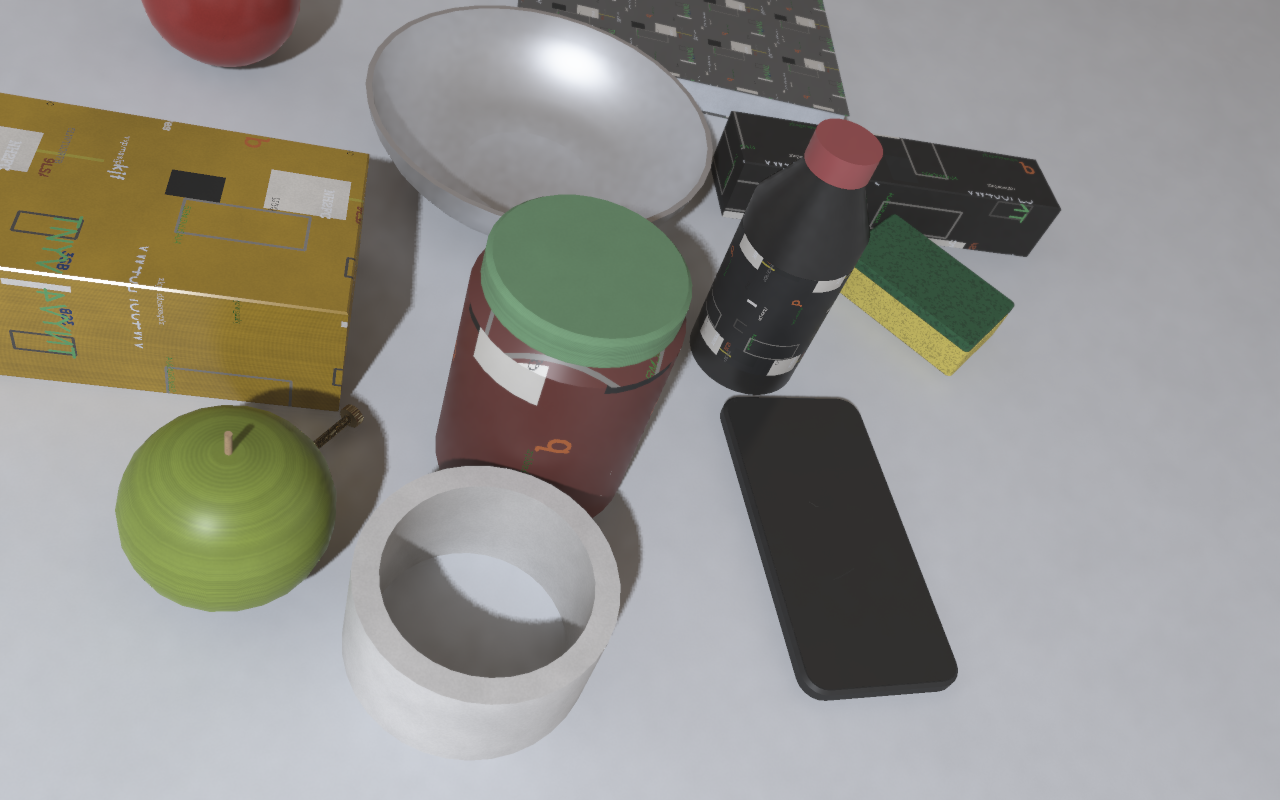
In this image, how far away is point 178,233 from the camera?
0.427 meters

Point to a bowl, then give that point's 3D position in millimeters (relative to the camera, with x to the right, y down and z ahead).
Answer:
[533,115], at (-60, -162, 627)

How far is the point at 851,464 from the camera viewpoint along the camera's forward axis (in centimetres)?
52.1

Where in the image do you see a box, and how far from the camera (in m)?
(903, 184), 0.621 m

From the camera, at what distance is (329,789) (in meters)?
0.374

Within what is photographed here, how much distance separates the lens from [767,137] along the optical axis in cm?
61.4

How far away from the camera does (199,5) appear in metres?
0.540

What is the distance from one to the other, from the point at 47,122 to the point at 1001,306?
18.31 inches

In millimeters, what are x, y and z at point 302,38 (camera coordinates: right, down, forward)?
(-191, -205, 624)

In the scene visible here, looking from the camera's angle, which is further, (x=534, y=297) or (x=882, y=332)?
(x=882, y=332)

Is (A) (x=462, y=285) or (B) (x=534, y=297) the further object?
(A) (x=462, y=285)

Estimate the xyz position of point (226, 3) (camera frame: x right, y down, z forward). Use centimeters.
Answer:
(-20.3, -19.5, 54.2)

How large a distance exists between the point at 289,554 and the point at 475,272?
0.118m

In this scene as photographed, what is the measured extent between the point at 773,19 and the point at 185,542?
539 millimetres

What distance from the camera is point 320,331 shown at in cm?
43.1

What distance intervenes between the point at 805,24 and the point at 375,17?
284mm

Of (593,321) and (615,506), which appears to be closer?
(593,321)

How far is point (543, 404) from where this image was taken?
39.1 centimetres

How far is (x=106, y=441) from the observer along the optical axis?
433 millimetres
